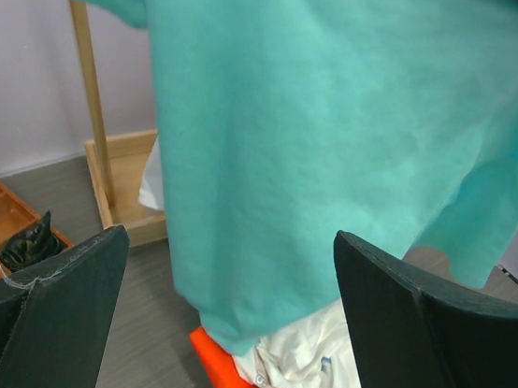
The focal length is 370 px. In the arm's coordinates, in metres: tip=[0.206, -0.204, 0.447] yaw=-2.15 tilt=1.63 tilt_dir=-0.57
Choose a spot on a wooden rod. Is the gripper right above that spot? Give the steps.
Wooden rod: at (95, 103)
Where the gripper would land: below the picture
Offset right in the picture: about -0.169 m
Offset up in the picture: about 0.342 m
Picture right, in the arm's axes = (cos(yaw), sin(yaw)) = (cos(-2.15), sin(-2.15)) = (-0.547, -0.837)
Picture up, in the arm's axes = (-sin(yaw), cos(yaw)) = (0.837, -0.547)
Move = offset right * picture right + offset up * picture up = -0.169 * (-0.547, -0.837) + 0.342 * (0.837, -0.547) = (0.379, -0.046) m
Target = tip + move = (0.206, -0.204) + (0.379, -0.046) = (0.585, -0.250) m
Distance to move = sqrt(0.379^2 + (-0.046)^2) = 0.382 m
Lined up (within 0.02 m)? 0.382 >= 0.02, so no
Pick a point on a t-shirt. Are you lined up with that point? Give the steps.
T-shirt: at (357, 101)
Where the gripper would land: below the picture
Offset right in the picture: about 0.093 m
Offset up in the picture: about 0.142 m
Picture right, in the arm's axes = (cos(yaw), sin(yaw)) = (cos(-2.15), sin(-2.15)) = (-0.547, -0.837)
Picture up, in the arm's axes = (-sin(yaw), cos(yaw)) = (0.837, -0.547)
Move = offset right * picture right + offset up * picture up = 0.093 * (-0.547, -0.837) + 0.142 * (0.837, -0.547) = (0.068, -0.156) m
Target = tip + move = (0.206, -0.204) + (0.068, -0.156) = (0.274, -0.360) m
Distance to move = sqrt(0.068^2 + (-0.156)^2) = 0.170 m
Lined up (within 0.02 m)? 0.170 >= 0.02, so no
